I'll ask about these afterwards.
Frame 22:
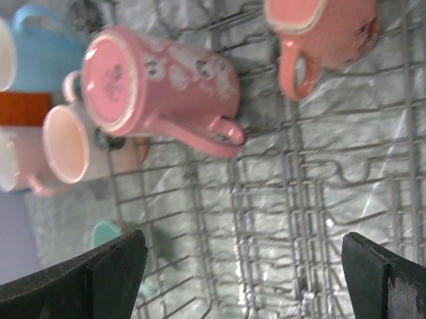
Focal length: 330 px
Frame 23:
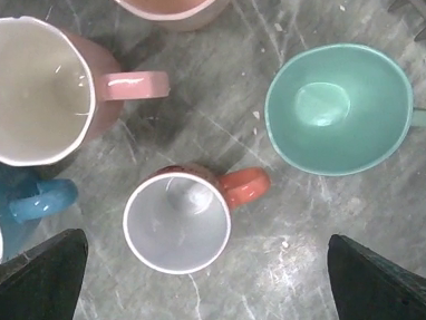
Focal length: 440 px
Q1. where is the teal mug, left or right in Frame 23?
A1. right

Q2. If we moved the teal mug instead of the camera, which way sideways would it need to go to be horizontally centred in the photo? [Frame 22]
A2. right

